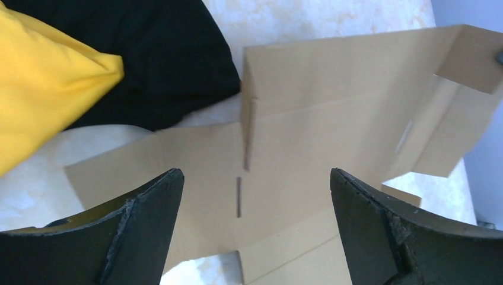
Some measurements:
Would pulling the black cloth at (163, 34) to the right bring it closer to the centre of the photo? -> yes
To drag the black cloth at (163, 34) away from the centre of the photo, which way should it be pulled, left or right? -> left
